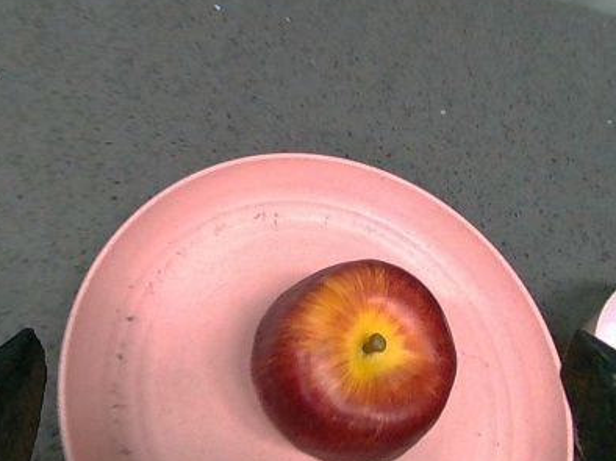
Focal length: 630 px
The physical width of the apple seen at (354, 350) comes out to 0.08 metres.
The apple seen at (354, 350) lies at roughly 0.22 metres from the camera.
